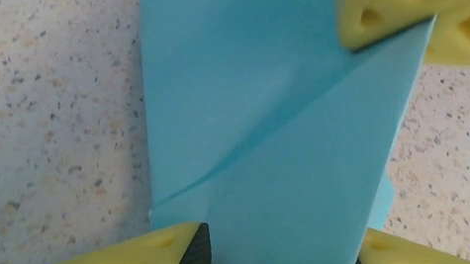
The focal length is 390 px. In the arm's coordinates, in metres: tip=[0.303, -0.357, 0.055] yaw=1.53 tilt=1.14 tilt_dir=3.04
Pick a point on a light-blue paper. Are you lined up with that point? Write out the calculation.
Light-blue paper: at (225, 117)
Where the gripper would land if it went straight down: (271, 242)
Error right in the image ≈ -0.014 m
Error up in the image ≈ 0.043 m
Image right, in the arm's axes = (cos(yaw), sin(yaw)) = (cos(1.53), sin(1.53)) = (0.041, 0.999)
Image up, in the arm's axes = (-sin(yaw), cos(yaw)) = (-0.999, 0.041)
Move = error right · image right + error up · image up = -0.014 · (0.041, 0.999) + 0.043 · (-0.999, 0.041) = (-0.044, -0.012) m
Target = tip + move = (0.303, -0.357) + (-0.044, -0.012) = (0.259, -0.369) m
Distance to move = √((-0.044)² + (-0.012)²) = 0.046 m
Lined up (within 0.02 m)? 0.046 ≥ 0.02, so no
